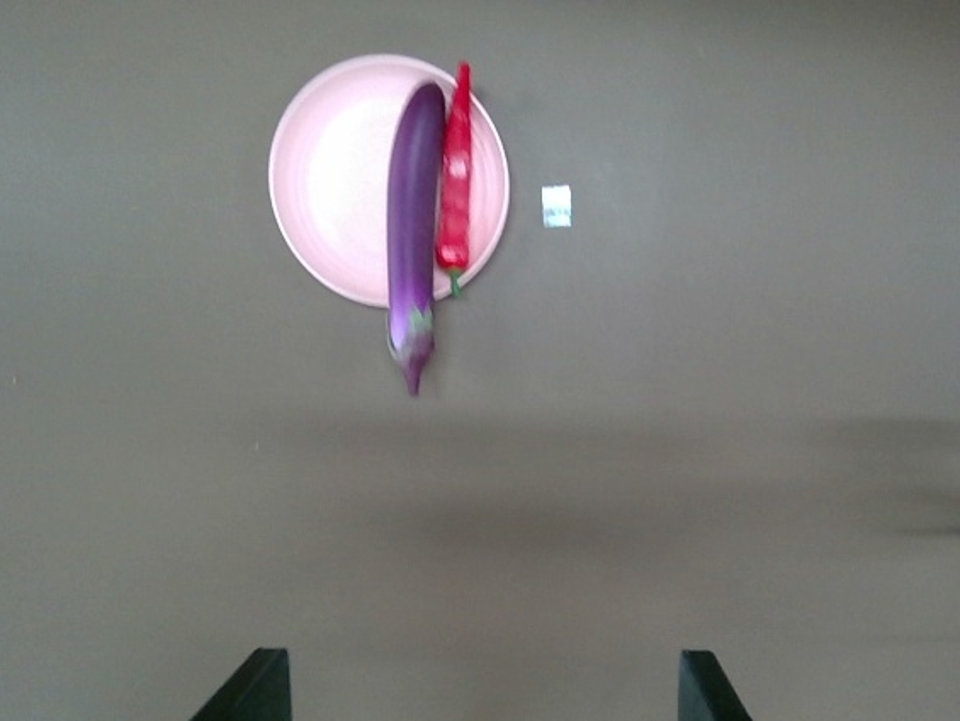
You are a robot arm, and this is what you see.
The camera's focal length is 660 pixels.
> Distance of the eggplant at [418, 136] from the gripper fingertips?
Distance is 448 mm.
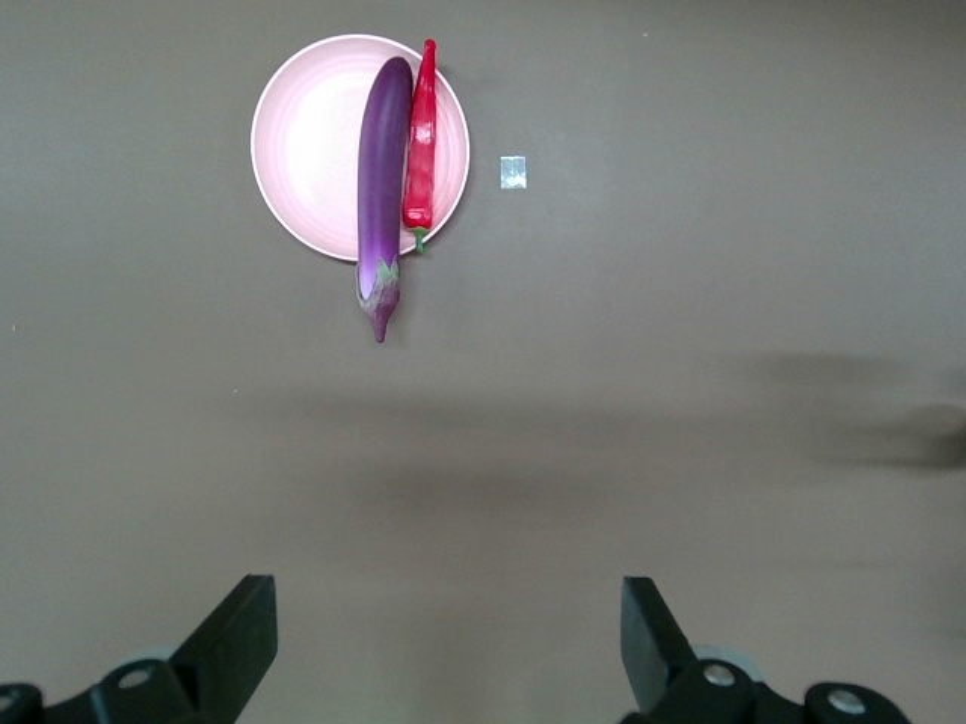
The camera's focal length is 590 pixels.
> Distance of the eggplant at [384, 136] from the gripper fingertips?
Distance is 429 mm.
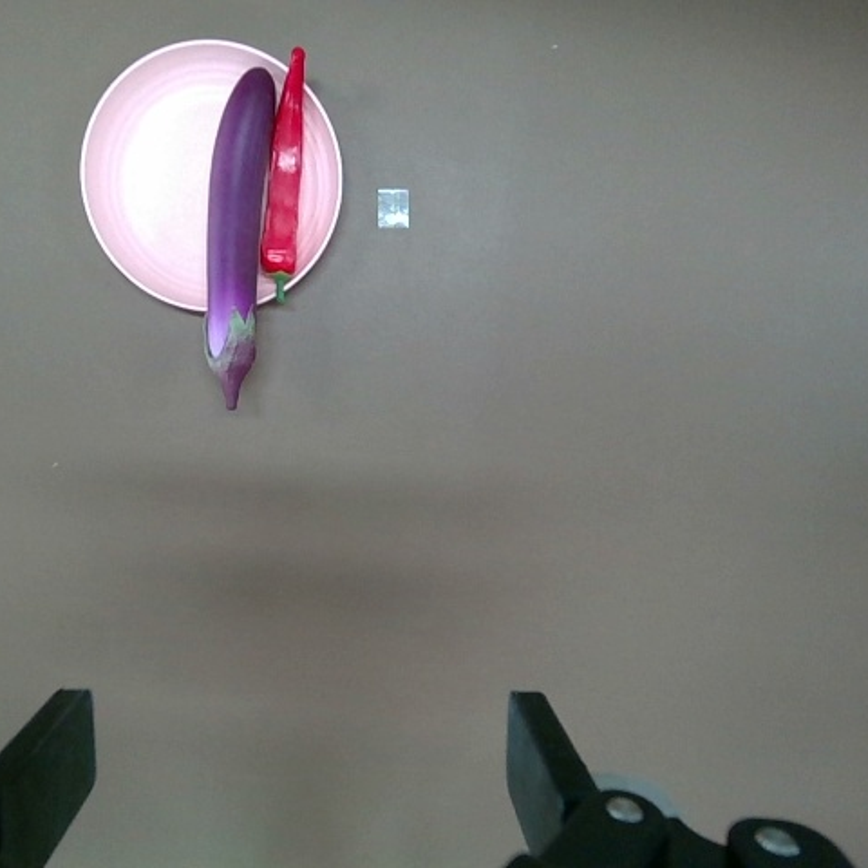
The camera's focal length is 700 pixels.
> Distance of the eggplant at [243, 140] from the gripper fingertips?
Distance is 436 mm.
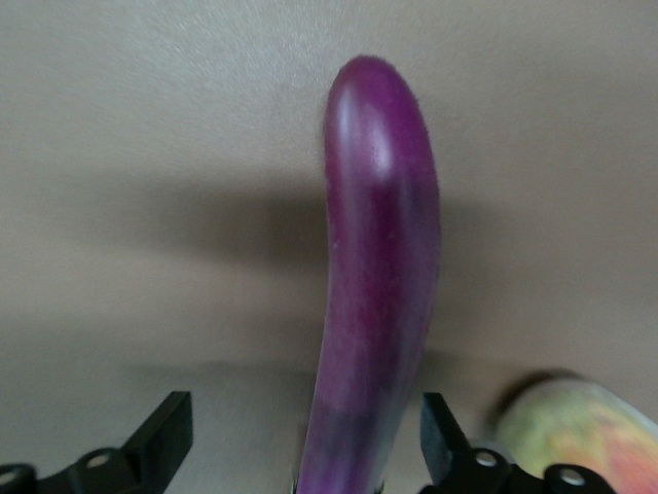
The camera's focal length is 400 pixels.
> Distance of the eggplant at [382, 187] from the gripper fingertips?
Distance is 95 mm.
